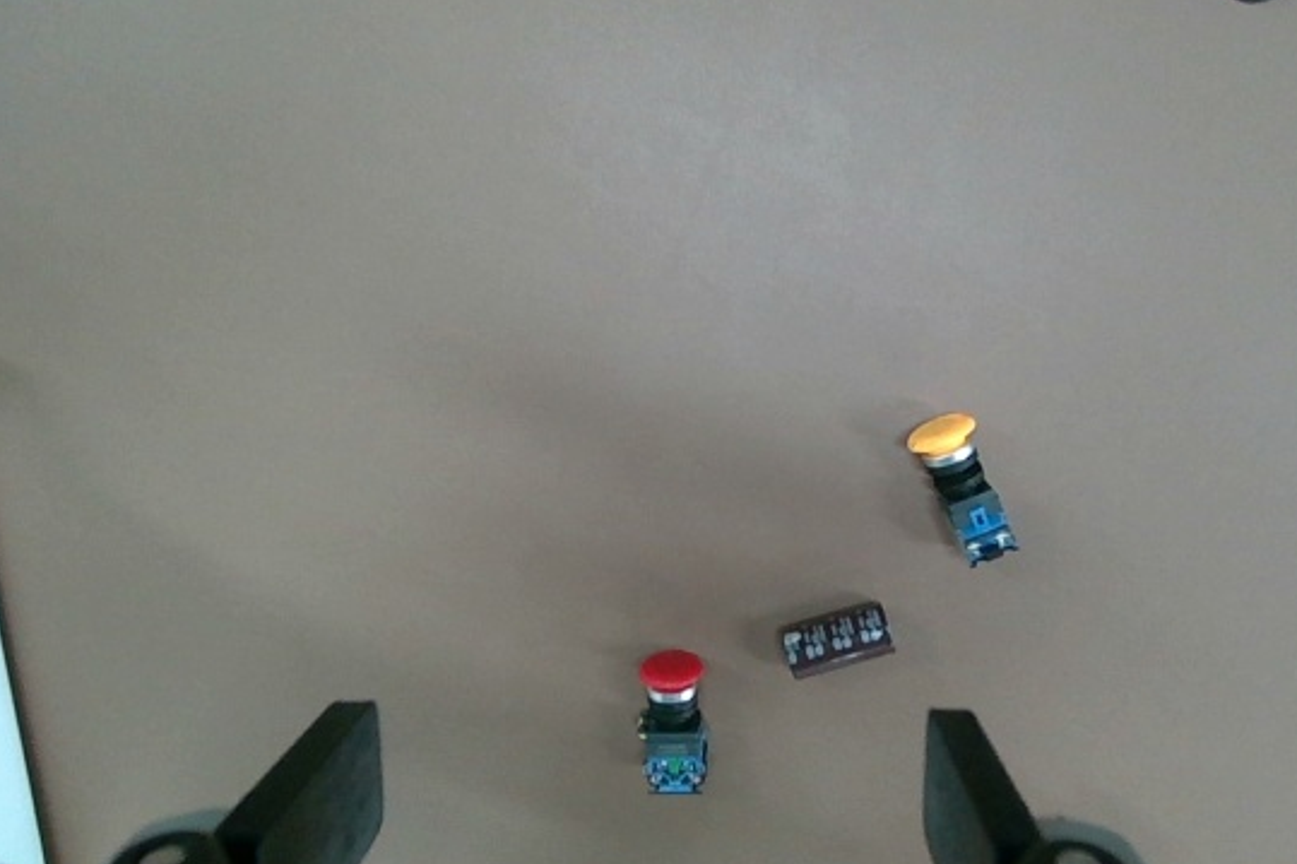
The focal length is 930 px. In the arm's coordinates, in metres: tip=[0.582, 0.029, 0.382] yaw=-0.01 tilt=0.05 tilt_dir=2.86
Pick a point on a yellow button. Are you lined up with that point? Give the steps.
Yellow button: at (934, 439)
Going straight down, the gripper lands at: (731, 428)
Offset right in the image ≈ 0.111 m
Offset up in the image ≈ -0.001 m
Image right, in the arm's axes = (cos(yaw), sin(yaw)) = (cos(-0.01), sin(-0.01)) = (1.000, -0.010)
Image up, in the arm's axes = (-sin(yaw), cos(yaw)) = (0.010, 1.000)
Move = offset right × image right + offset up × image up = 0.111 × (1.000, -0.010) + (-0.001) × (0.010, 1.000) = (0.111, -0.002) m
New position = tip + move = (0.582, 0.029) + (0.111, -0.002) = (0.693, 0.027) m
Distance to move = √(0.111² + (-0.002)²) = 0.111 m
Lined up (within 0.02 m)? 0.111 ≥ 0.02, so no
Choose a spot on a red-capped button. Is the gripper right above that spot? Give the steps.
Red-capped button: at (672, 672)
Going straight down, the gripper lands at: (731, 428)
Offset right in the image ≈ -0.036 m
Offset up in the image ≈ -0.139 m
Image right, in the arm's axes = (cos(yaw), sin(yaw)) = (cos(-0.01), sin(-0.01)) = (1.000, -0.010)
Image up, in the arm's axes = (-sin(yaw), cos(yaw)) = (0.010, 1.000)
Move = offset right × image right + offset up × image up = -0.036 × (1.000, -0.010) + (-0.139) × (0.010, 1.000) = (-0.037, -0.139) m
New position = tip + move = (0.582, 0.029) + (-0.037, -0.139) = (0.545, -0.110) m
Distance to move = √((-0.037)² + (-0.139)²) = 0.144 m
Lined up (within 0.02 m)? 0.144 ≥ 0.02, so no
